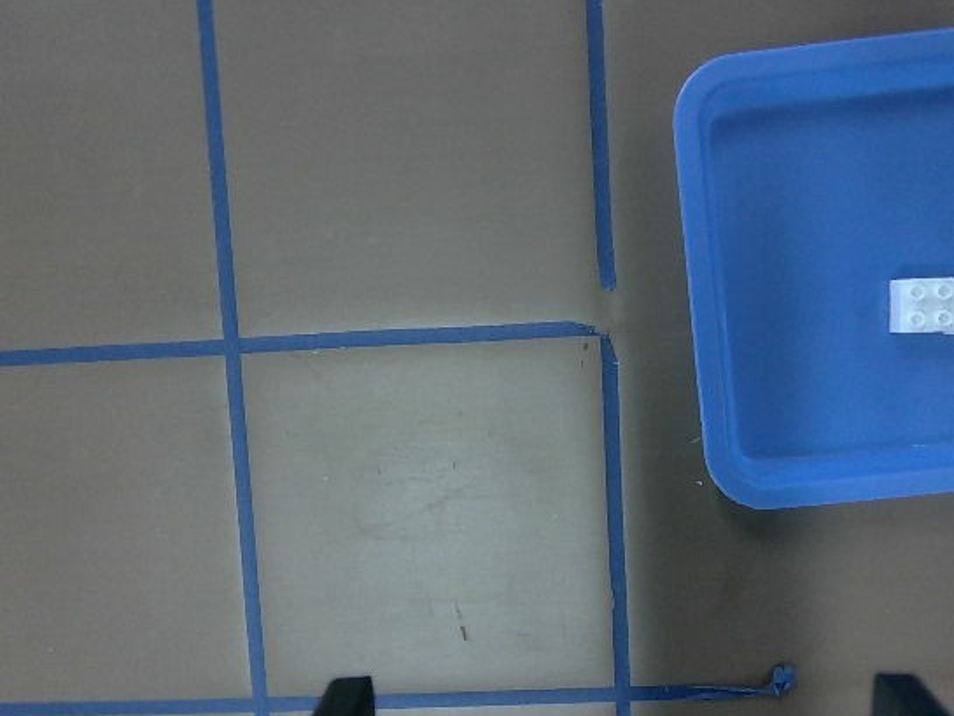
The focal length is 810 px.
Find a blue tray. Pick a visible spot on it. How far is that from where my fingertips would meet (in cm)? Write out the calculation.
Where the fingertips would meet: at (627, 682), depth ≈ 16.0 cm
Blue tray: at (846, 168), depth ≈ 49.9 cm
Forward = object depth - fingertip depth = 49.9 - 16.0 = 33.9 cm
Right of the fingertips ≈ 16.0 cm
Down from the fingertips ≈ -19.3 cm
Total distance = √(forward² + right² + down²) = √(33.9² + 16.0² + (-19.3)²) = 42.2 cm
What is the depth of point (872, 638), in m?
0.53
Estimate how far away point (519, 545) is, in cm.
52.9
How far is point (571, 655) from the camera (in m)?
0.54
